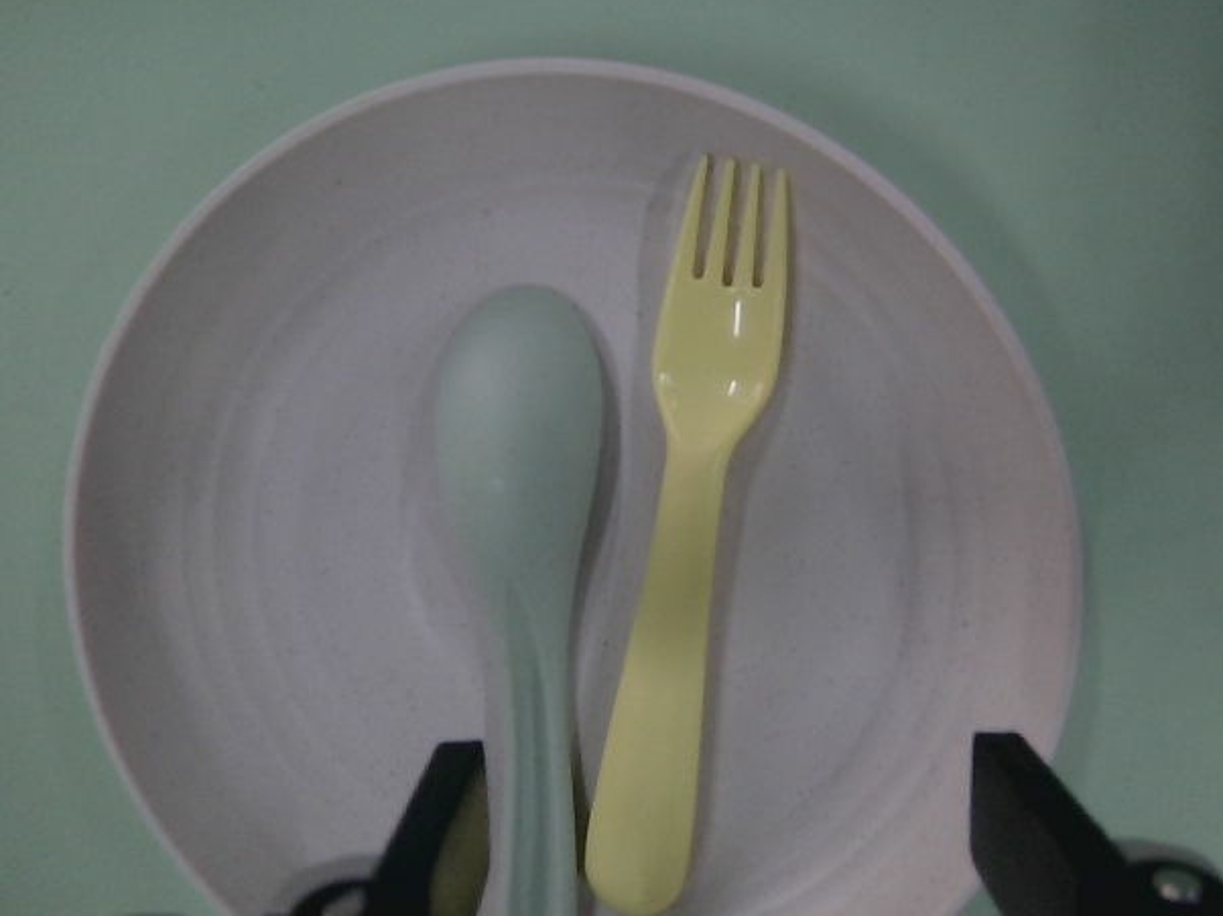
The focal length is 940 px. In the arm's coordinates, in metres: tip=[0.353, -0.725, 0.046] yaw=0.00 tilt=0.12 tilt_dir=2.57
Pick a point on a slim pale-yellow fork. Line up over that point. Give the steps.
Slim pale-yellow fork: pixel (703, 553)
Going straight down, the gripper lands at: (731, 693)
Gap right in the image ≈ -0.005 m
Gap up in the image ≈ 0.032 m
Image right, in the arm's axes = (cos(yaw), sin(yaw)) = (cos(0.00), sin(0.00)) = (1.000, 0.000)
Image up, in the arm's axes = (-sin(yaw), cos(yaw)) = (0.000, 1.000)
Move = gap right × image right + gap up × image up = -0.005 × (1.000, 0.000) + 0.032 × (0.000, 1.000) = (-0.005, 0.032) m
Goal = tip + move = (0.353, -0.725) + (-0.005, 0.032) = (0.348, -0.693) m
Length of the move = √((-0.005)² + 0.032²) = 0.032 m
Lined up before the move (within 0.02 m)? 0.032 ≥ 0.02, so no
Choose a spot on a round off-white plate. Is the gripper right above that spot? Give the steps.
Round off-white plate: pixel (267, 553)
Going straight down, the gripper lands at: (731, 693)
Gap right in the image ≈ -0.101 m
Gap up in the image ≈ 0.032 m
Image right, in the arm's axes = (cos(yaw), sin(yaw)) = (cos(0.00), sin(0.00)) = (1.000, 0.000)
Image up, in the arm's axes = (-sin(yaw), cos(yaw)) = (0.000, 1.000)
Move = gap right × image right + gap up × image up = -0.101 × (1.000, 0.000) + 0.032 × (0.000, 1.000) = (-0.101, 0.032) m
Goal = tip + move = (0.353, -0.725) + (-0.101, 0.032) = (0.252, -0.693) m
Length of the move = √((-0.101)² + 0.032²) = 0.106 m
Lined up (within 0.02 m)? 0.106 ≥ 0.02, so no
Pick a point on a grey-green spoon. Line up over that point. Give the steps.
Grey-green spoon: pixel (519, 470)
Going straight down, the gripper lands at: (731, 693)
Gap right in the image ≈ -0.041 m
Gap up in the image ≈ 0.050 m
Image right, in the arm's axes = (cos(yaw), sin(yaw)) = (cos(0.00), sin(0.00)) = (1.000, 0.000)
Image up, in the arm's axes = (-sin(yaw), cos(yaw)) = (0.000, 1.000)
Move = gap right × image right + gap up × image up = -0.041 × (1.000, 0.000) + 0.050 × (0.000, 1.000) = (-0.041, 0.050) m
Goal = tip + move = (0.353, -0.725) + (-0.041, 0.050) = (0.312, -0.675) m
Length of the move = √((-0.041)² + 0.050²) = 0.065 m
Lined up before the move (within 0.02 m)? 0.065 ≥ 0.02, so no
